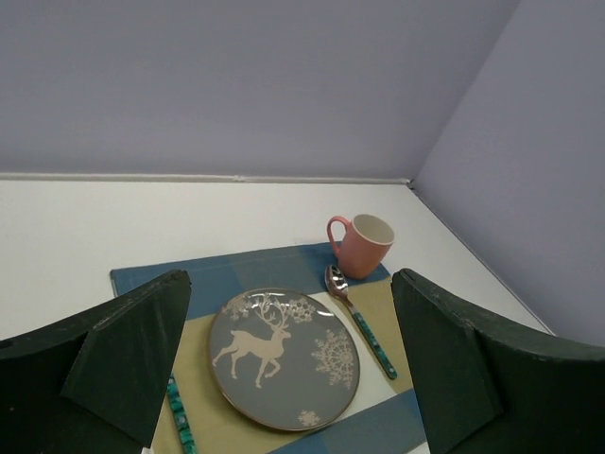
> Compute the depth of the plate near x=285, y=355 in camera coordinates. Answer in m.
~0.508 metres.
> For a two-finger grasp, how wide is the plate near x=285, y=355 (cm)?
~20.6 centimetres.
